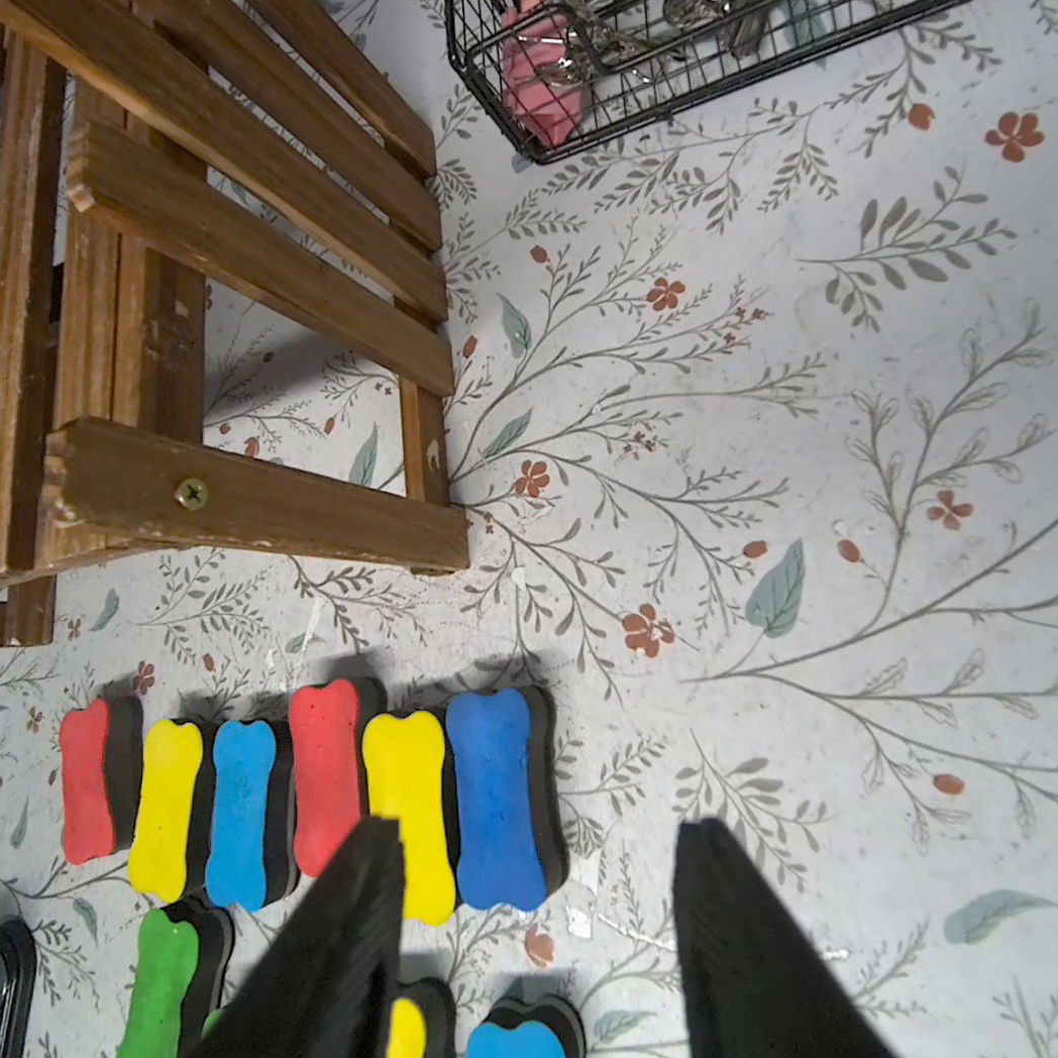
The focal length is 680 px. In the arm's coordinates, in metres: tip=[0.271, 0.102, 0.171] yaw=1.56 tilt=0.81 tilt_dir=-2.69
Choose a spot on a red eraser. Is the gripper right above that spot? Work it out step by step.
Red eraser: pixel (335, 707)
Going straight down, the gripper lands at: (743, 732)
Error right in the picture ~ -0.165 m
Error up in the picture ~ 0.002 m
Picture right, in the arm's axes = (cos(yaw), sin(yaw)) = (cos(1.56), sin(1.56)) = (0.011, 1.000)
Picture up, in the arm's axes = (-sin(yaw), cos(yaw)) = (-1.000, 0.011)
Move = error right * picture right + error up * picture up = -0.165 * (0.011, 1.000) + 0.002 * (-1.000, 0.011) = (-0.004, -0.165) m
New position = tip + move = (0.271, 0.102) + (-0.004, -0.165) = (0.267, -0.063) m
Length of the move = sqrt((-0.004)**2 + (-0.165)**2) = 0.165 m
Lined up (within 0.02 m)? 0.165 >= 0.02, so no
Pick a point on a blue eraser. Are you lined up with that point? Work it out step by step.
Blue eraser: pixel (254, 870)
Going straight down, the gripper lands at: (743, 732)
Error right in the picture ~ -0.204 m
Error up in the picture ~ -0.062 m
Picture right, in the arm's axes = (cos(yaw), sin(yaw)) = (cos(1.56), sin(1.56)) = (0.011, 1.000)
Picture up, in the arm's axes = (-sin(yaw), cos(yaw)) = (-1.000, 0.011)
Move = error right * picture right + error up * picture up = -0.204 * (0.011, 1.000) + (-0.062) * (-1.000, 0.011) = (0.060, -0.205) m
New position = tip + move = (0.271, 0.102) + (0.060, -0.205) = (0.331, -0.103) m
Length of the move = sqrt(0.060**2 + (-0.205)**2) = 0.214 m
Lined up (within 0.02 m)? 0.214 >= 0.02, so no
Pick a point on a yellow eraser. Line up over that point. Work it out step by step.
Yellow eraser: pixel (403, 740)
Going straight down, the gripper lands at: (743, 732)
Error right in the picture ~ -0.130 m
Error up in the picture ~ -0.007 m
Picture right, in the arm's axes = (cos(yaw), sin(yaw)) = (cos(1.56), sin(1.56)) = (0.011, 1.000)
Picture up, in the arm's axes = (-sin(yaw), cos(yaw)) = (-1.000, 0.011)
Move = error right * picture right + error up * picture up = -0.130 * (0.011, 1.000) + (-0.007) * (-1.000, 0.011) = (0.006, -0.130) m
New position = tip + move = (0.271, 0.102) + (0.006, -0.130) = (0.277, -0.028) m
Length of the move = sqrt(0.006**2 + (-0.130)**2) = 0.130 m
Lined up to begin with (within 0.02 m)? 0.130 >= 0.02, so no
